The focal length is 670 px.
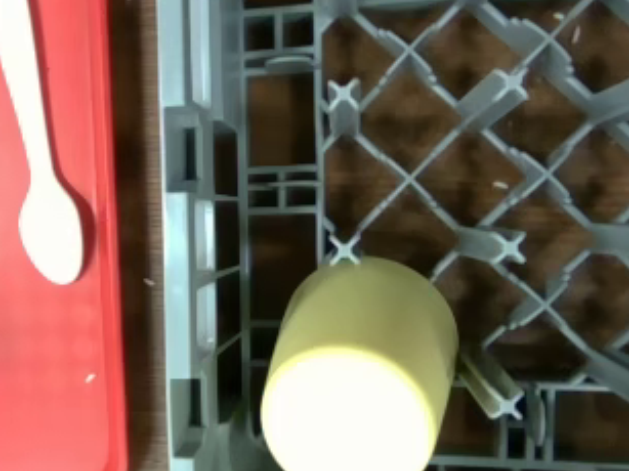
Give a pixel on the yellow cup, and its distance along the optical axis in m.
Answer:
(357,379), 0.216 m

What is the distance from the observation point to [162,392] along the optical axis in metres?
0.330

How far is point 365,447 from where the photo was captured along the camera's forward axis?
21.9 cm

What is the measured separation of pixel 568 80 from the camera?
0.304m

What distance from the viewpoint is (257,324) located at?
1.029 feet

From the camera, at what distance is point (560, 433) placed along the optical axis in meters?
0.317

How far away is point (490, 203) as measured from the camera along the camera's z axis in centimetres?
32.0

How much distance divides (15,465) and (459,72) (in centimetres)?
30.2

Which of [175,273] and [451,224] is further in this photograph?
[451,224]

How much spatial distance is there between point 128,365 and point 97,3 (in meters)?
0.180

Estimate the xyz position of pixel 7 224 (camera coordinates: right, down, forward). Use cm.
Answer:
(-16.3, -0.6, 33.2)

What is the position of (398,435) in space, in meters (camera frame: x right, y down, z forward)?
(0.026, 0.064, 0.218)

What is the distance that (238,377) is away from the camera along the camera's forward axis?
31.0cm

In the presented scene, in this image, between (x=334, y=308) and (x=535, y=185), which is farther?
(x=535, y=185)

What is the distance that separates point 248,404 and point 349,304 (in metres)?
0.109

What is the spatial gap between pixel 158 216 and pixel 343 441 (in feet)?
0.522

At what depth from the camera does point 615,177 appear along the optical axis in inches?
12.38
